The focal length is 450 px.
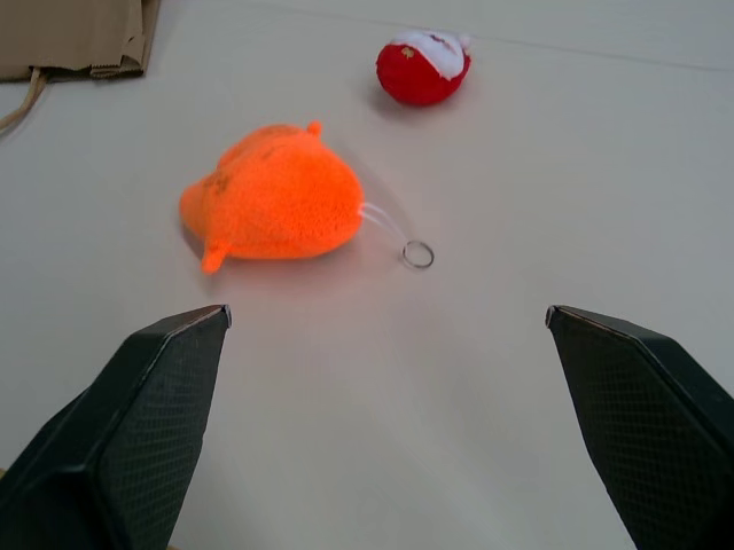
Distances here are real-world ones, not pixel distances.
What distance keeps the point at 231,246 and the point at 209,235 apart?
0.043 ft

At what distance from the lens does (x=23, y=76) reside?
1.117 feet

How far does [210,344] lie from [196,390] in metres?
0.01

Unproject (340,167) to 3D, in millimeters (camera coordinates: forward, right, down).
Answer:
(222, -10, -52)

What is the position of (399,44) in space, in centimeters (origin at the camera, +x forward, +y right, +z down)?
(28.6, 2.5, -14.6)

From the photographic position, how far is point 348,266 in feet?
0.83

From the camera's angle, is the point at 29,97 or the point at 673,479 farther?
the point at 29,97

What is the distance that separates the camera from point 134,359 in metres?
0.07

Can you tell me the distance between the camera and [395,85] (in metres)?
0.30

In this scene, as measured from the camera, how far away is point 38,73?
0.34 m

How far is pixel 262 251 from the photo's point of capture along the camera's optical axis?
0.22 metres

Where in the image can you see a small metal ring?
(418, 253)

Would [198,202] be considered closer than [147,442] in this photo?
No

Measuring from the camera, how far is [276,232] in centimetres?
21.0

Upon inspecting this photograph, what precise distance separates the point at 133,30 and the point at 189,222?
225mm

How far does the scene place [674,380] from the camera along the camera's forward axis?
63 mm

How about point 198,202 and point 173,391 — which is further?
point 198,202

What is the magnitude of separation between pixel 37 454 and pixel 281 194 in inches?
6.49
